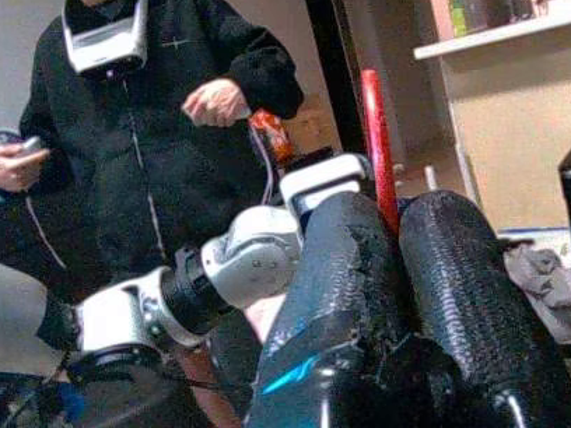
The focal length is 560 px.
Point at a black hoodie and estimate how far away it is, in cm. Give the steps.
Position in the image: (123, 140)
Edge pixels: (75, 182), (253, 25)
Span in pixels = sqrt((253 - 75)**2 + (182 - 25)**2) = 237 px
Real span ~ 49.7 cm
Distance from the camera = focal length * real span / span in pixels = 560 * 49.7 / 237 = 117.4 cm
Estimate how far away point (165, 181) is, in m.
1.11
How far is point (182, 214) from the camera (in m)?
1.12
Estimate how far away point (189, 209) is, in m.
1.12
